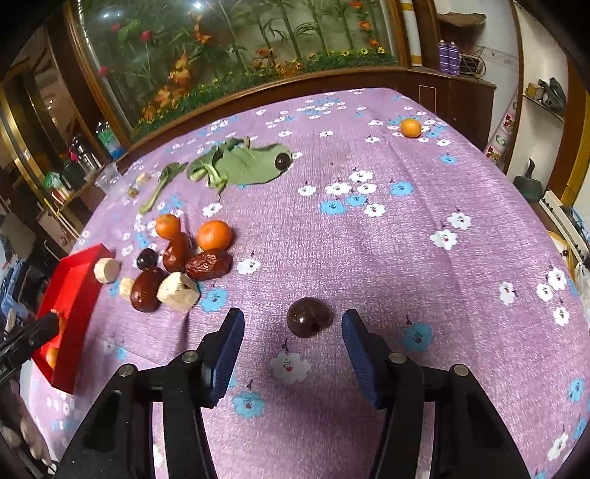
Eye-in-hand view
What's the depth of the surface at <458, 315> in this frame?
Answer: Approx. 12.4 centimetres.
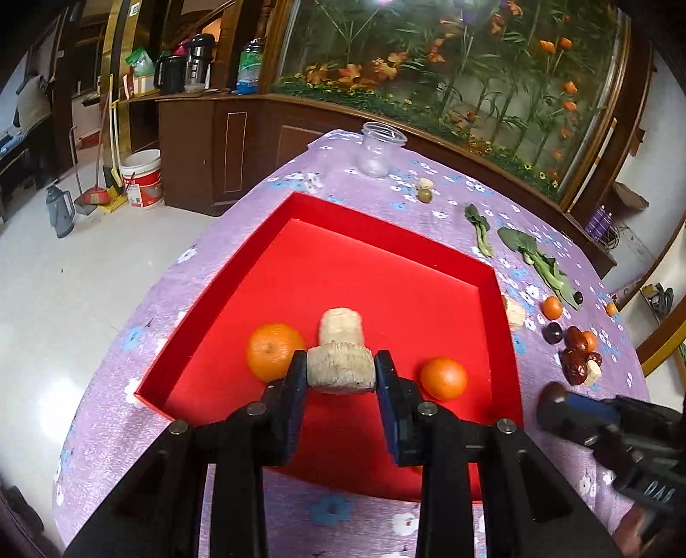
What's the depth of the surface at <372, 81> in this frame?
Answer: Approx. 96.4 centimetres.
